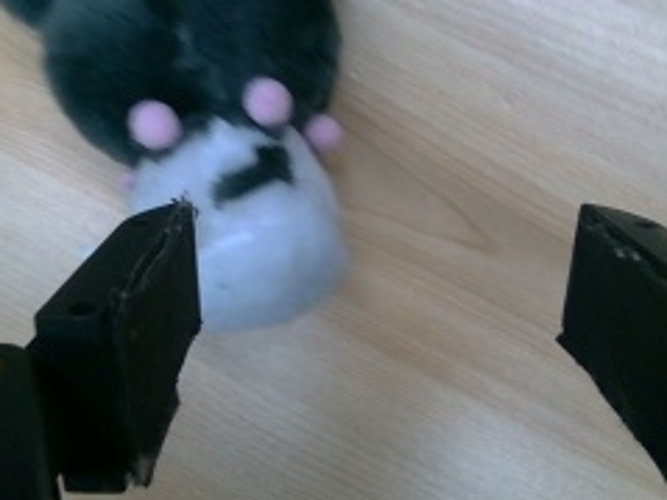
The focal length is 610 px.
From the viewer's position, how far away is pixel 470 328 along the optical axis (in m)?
0.18

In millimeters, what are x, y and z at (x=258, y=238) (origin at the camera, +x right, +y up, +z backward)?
(-16, 2, -130)

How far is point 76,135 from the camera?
18.2 centimetres

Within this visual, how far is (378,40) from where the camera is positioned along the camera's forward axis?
17.3 cm

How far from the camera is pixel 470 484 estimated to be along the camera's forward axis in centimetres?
18.4

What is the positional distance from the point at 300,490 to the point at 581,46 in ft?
0.51

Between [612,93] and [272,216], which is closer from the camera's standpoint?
[272,216]

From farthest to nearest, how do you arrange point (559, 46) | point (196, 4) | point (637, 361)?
1. point (559, 46)
2. point (196, 4)
3. point (637, 361)

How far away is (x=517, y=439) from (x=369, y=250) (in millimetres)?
71

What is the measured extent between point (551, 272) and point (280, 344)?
8.2cm

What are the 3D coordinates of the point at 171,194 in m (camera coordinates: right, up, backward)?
(-0.035, 0.012, -0.132)

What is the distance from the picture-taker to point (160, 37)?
0.426 ft

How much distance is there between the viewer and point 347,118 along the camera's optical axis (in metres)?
0.18

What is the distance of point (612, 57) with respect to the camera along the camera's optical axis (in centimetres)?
16.8

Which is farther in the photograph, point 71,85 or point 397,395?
point 397,395

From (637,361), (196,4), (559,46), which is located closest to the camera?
(637,361)

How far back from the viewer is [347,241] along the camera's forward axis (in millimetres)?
179

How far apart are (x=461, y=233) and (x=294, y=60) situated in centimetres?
7.1

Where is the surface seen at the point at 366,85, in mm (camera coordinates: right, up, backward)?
(10, 48, -174)

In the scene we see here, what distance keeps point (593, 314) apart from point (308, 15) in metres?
0.09

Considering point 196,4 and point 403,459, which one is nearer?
point 196,4

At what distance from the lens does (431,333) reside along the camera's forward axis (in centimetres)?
18.0

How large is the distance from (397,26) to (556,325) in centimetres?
9.8
